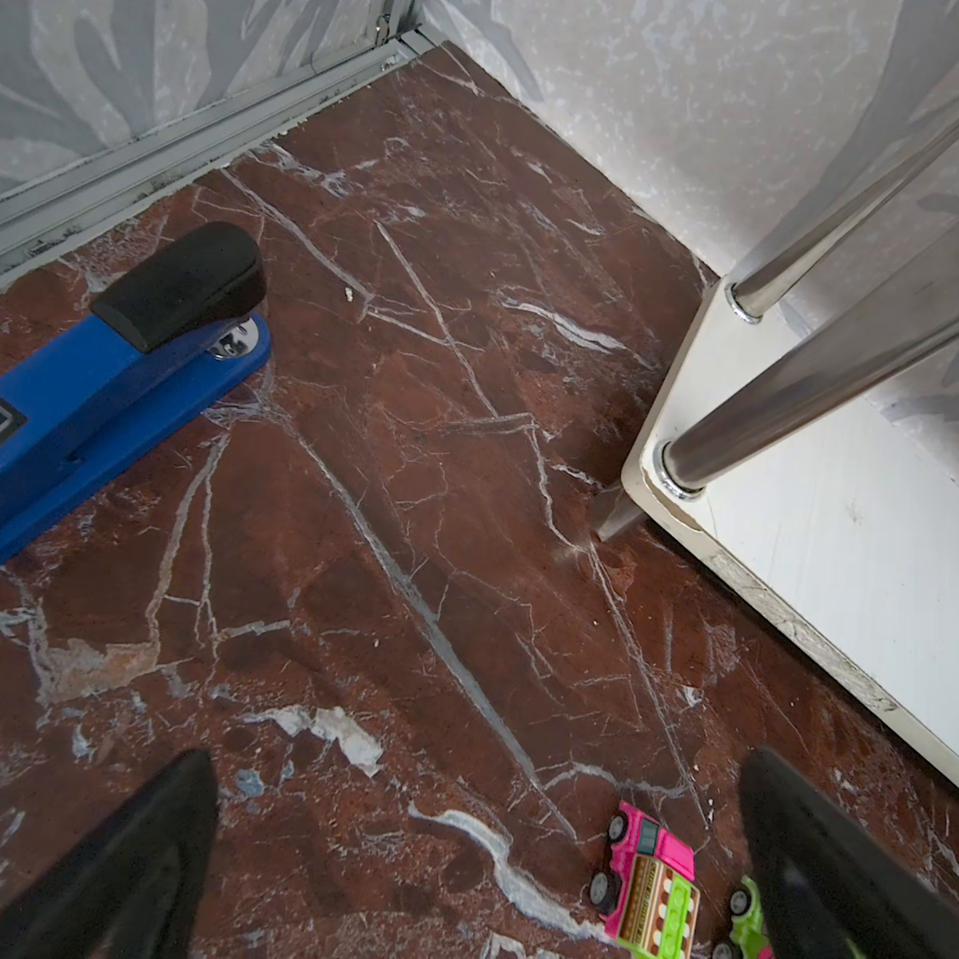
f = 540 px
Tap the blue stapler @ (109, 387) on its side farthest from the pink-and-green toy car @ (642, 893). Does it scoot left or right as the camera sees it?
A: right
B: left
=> A: right
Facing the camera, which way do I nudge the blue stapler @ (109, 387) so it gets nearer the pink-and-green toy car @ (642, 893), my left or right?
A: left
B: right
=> A: left
